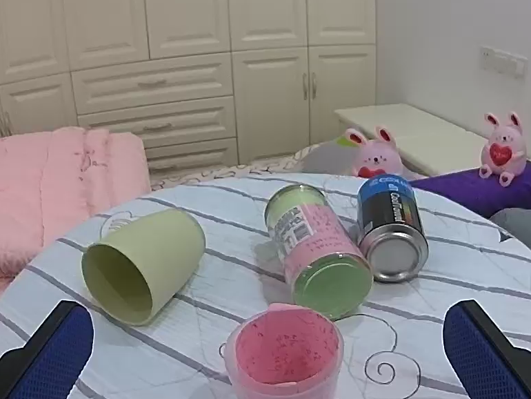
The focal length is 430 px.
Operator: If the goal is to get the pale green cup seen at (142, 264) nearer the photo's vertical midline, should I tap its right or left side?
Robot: Left
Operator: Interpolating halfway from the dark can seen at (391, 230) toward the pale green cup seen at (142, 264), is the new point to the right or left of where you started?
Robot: Left
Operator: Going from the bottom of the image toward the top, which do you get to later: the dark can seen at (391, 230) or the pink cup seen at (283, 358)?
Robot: The dark can
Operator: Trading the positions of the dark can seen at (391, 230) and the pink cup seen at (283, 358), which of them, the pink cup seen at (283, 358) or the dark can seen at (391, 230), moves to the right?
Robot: The pink cup
